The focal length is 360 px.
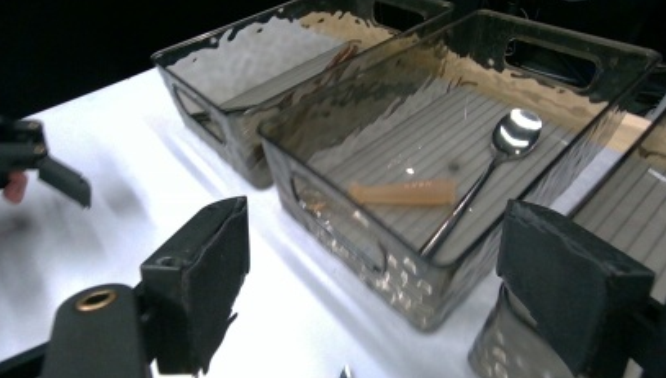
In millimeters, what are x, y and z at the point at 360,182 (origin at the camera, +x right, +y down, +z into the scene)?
(23, -5, 298)

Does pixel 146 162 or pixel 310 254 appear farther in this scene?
pixel 146 162

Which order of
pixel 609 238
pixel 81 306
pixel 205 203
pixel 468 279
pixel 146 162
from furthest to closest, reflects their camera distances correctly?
1. pixel 146 162
2. pixel 205 203
3. pixel 609 238
4. pixel 468 279
5. pixel 81 306

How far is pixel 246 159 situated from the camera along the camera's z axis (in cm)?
28.1

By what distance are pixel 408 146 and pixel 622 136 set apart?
0.18m

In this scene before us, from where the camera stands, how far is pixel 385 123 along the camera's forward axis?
33.1 cm

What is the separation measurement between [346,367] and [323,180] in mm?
105

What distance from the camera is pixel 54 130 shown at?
405mm

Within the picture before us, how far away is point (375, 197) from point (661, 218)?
0.657 feet

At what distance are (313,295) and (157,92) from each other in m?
0.35

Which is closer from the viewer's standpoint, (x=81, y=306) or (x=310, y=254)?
(x=81, y=306)

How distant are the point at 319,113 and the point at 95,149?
25.8 centimetres

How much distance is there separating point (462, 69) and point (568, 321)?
1.153 ft

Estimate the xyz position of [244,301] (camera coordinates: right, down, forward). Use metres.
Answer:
(-0.058, 0.074, 0.234)

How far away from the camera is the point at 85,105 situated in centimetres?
43.6

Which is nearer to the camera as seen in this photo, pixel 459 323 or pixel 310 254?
pixel 459 323

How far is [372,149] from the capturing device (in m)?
0.32

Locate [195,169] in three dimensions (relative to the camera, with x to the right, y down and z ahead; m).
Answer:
(-0.128, -0.018, 0.333)

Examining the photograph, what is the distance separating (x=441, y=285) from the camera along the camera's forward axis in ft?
0.53

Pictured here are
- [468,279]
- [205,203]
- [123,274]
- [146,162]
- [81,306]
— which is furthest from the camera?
[146,162]

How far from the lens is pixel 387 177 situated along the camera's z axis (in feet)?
0.98

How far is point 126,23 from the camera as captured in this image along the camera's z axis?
52.2 centimetres

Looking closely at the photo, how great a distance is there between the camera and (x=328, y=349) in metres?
0.21
